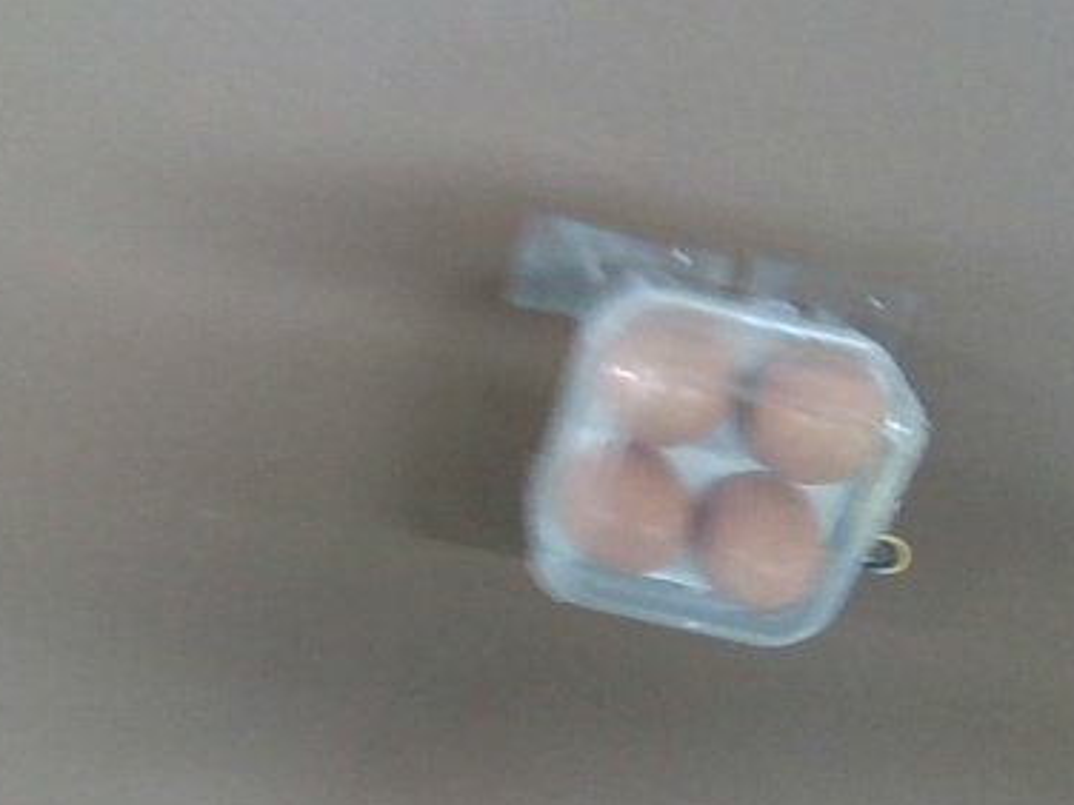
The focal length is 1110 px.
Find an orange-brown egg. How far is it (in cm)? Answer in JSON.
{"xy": [815, 412], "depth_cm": 32.9}
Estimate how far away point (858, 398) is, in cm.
32.3
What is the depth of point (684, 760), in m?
0.45
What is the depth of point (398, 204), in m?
0.36
